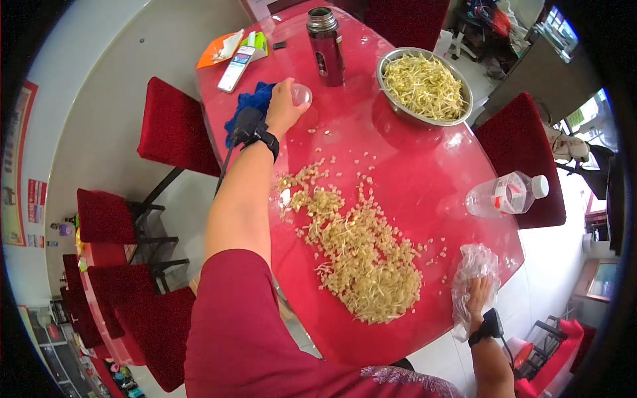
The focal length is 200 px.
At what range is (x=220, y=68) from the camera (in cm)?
55.6

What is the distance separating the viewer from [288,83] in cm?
36.7

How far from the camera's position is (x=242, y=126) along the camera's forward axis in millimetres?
266

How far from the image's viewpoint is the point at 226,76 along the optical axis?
506mm

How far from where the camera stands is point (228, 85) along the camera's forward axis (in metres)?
0.51

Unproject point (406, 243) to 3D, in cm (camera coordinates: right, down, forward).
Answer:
(19.2, 8.0, 37.8)

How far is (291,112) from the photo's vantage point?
1.218 feet

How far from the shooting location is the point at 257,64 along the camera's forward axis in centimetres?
51.7

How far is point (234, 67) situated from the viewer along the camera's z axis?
0.49 metres

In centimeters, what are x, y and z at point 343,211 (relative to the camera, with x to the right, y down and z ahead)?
(6.4, 1.5, 41.3)

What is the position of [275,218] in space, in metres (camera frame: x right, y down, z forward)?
(-0.080, 0.032, 0.448)

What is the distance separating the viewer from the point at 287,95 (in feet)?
1.20
